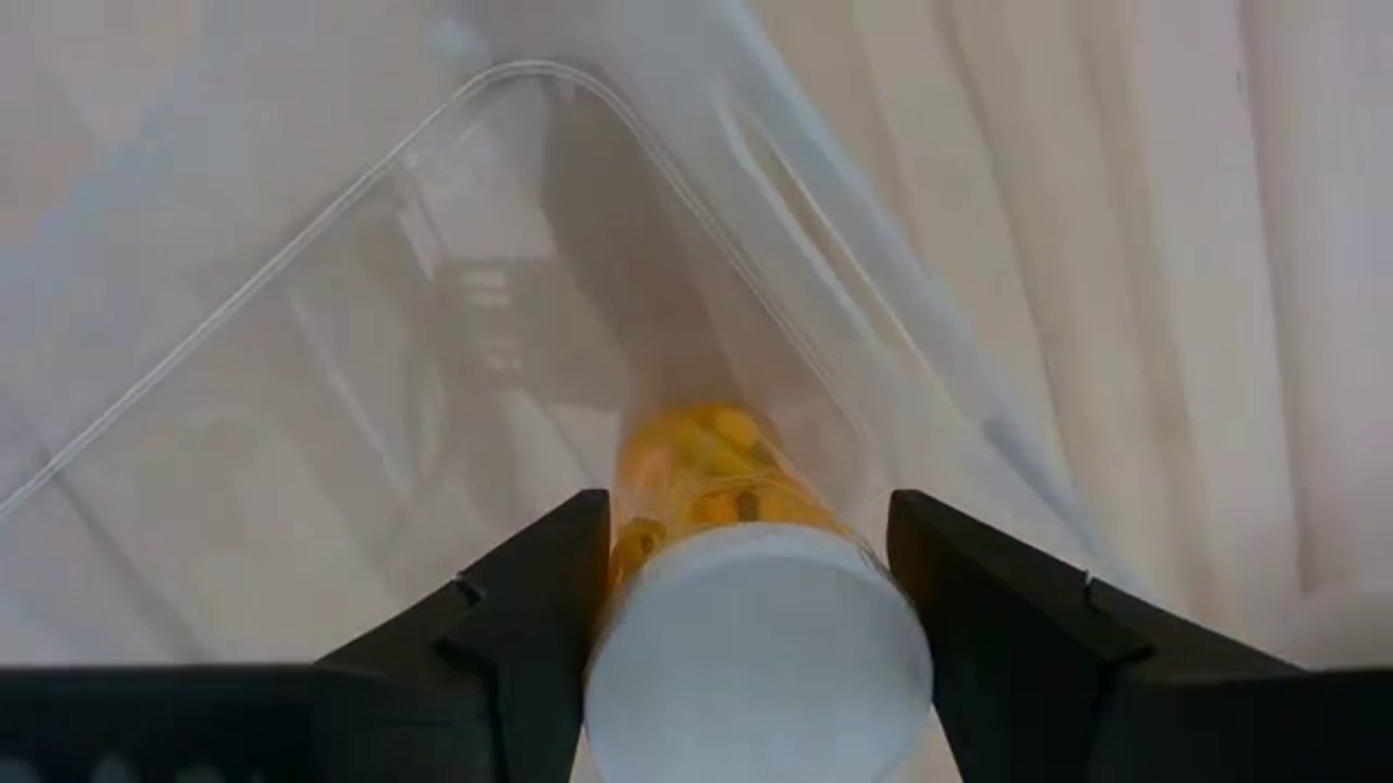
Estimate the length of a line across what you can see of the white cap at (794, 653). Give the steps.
Physical size ≈ 4.0 cm
Edges: (597, 653), (928, 653)
Size in pixels = 928 − 597 = 331 px
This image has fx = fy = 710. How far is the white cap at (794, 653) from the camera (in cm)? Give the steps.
Depth = focal length × physical size / size in pixels = 710 × 4.0 / 331 = 8.6 cm
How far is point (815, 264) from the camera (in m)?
0.15
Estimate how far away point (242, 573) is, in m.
0.16
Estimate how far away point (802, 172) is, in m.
0.14
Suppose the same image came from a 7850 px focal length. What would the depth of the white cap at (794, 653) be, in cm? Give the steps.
Depth = focal length × physical size / size in pixels = 7850 × 4.0 / 331 = 94.9 cm
